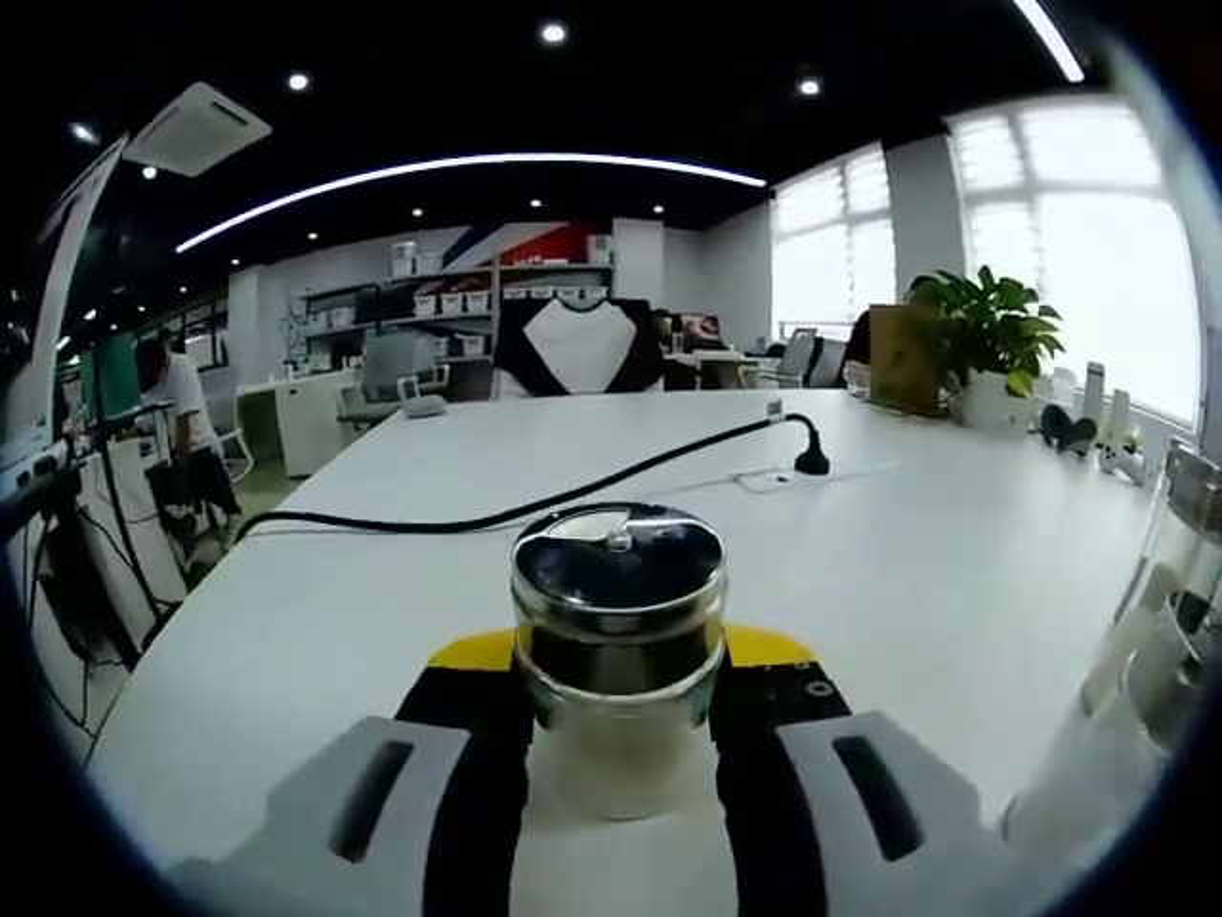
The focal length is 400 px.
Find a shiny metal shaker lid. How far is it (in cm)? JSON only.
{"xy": [604, 572], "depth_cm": 7.8}
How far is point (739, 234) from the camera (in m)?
4.17
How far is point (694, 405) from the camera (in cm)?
75.3
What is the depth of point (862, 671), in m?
0.13
